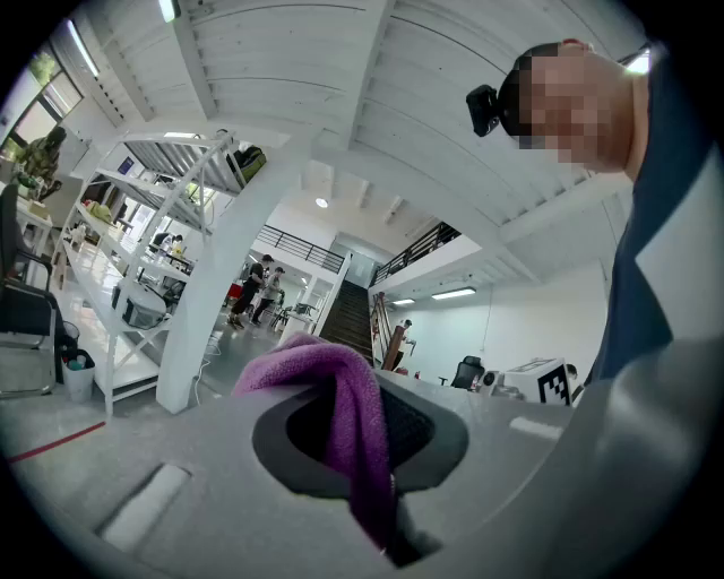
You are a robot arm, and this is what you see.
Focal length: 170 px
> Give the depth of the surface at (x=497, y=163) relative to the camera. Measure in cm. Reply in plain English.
From where the picture was taken, the surface at (x=497, y=163) is about 106 cm away.
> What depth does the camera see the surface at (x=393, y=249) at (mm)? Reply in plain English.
Looking through the camera, the surface at (x=393, y=249) is about 7327 mm away.
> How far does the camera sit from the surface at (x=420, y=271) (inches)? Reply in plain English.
In this image, the depth of the surface at (x=420, y=271) is roughly 133 in.
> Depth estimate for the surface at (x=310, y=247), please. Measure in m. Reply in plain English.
The depth of the surface at (x=310, y=247) is 6.87 m.
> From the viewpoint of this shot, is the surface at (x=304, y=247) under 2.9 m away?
No.
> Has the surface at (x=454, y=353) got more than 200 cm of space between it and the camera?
Yes.
